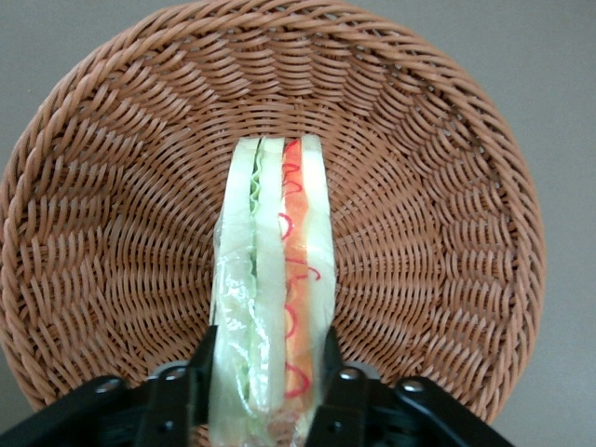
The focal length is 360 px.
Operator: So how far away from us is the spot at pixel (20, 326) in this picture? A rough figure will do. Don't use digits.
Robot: One hundred eighty-nine millimetres.
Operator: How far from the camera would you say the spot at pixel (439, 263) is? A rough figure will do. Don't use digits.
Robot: Two hundred thirty-nine millimetres.
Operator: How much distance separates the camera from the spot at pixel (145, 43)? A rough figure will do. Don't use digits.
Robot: One hundred seventy millimetres.
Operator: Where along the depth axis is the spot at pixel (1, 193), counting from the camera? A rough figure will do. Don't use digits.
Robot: One hundred seventy-six millimetres.
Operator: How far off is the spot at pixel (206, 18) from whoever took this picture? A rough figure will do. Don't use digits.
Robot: One hundred seventy-one millimetres.
